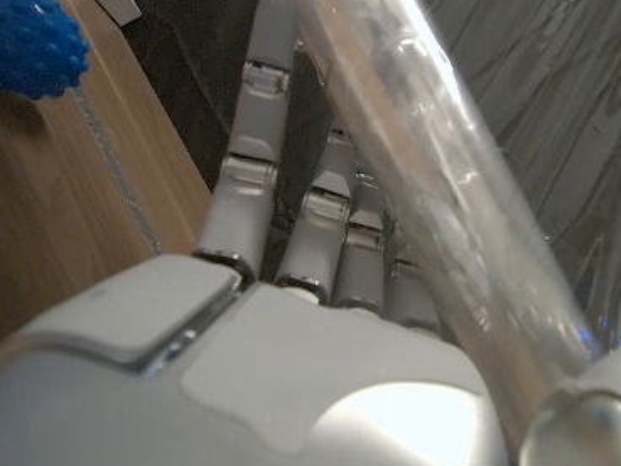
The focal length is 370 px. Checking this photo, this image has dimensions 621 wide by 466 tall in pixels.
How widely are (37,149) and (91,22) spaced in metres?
0.45

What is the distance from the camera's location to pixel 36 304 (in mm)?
215

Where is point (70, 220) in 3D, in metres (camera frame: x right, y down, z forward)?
(-0.145, -0.008, 0.280)

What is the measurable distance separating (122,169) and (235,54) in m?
0.41

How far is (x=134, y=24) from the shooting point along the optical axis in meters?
0.81

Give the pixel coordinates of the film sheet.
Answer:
[593,93]

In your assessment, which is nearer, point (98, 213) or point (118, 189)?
point (98, 213)

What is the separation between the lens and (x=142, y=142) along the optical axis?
50.0cm

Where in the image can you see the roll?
(426, 161)

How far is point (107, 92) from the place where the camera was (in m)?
0.50

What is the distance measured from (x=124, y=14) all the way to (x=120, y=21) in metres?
0.01

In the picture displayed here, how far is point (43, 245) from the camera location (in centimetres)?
24.4

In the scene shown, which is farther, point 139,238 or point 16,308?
point 139,238

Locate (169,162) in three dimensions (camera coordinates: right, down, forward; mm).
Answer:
(-176, -86, 551)

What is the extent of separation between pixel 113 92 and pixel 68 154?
0.745 ft

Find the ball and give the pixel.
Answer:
[17,44]

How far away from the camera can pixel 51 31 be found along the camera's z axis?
0.28m

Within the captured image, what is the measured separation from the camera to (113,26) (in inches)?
30.51

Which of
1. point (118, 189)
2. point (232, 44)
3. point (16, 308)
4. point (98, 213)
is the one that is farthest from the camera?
point (232, 44)

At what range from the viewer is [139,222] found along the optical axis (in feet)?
1.20
